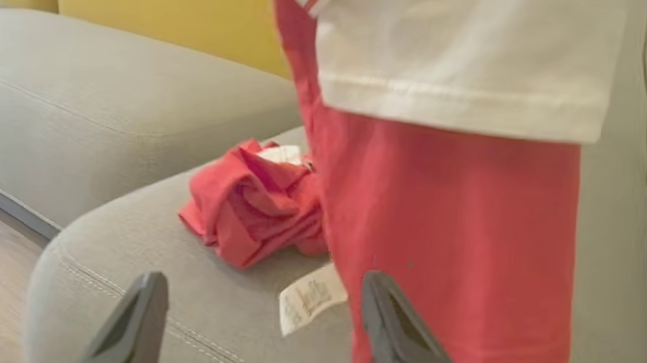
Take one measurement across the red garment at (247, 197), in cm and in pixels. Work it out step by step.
Physical size ≈ 9.3 cm
Edges: (238, 146), (259, 259)
Size in the image = √((259 − 238)² + (259 − 146)²) = 115 px
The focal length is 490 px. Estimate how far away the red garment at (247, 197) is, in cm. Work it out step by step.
Distance from the camera = focal length × physical size / size in the image = 490 × 9.3 / 115 = 39.6 cm
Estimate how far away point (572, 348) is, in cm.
37.6
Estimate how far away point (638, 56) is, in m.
1.14
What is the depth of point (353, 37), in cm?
21.7
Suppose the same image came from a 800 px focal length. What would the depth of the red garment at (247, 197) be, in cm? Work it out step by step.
Distance from the camera = focal length × physical size / size in the image = 800 × 9.3 / 115 = 64.7 cm
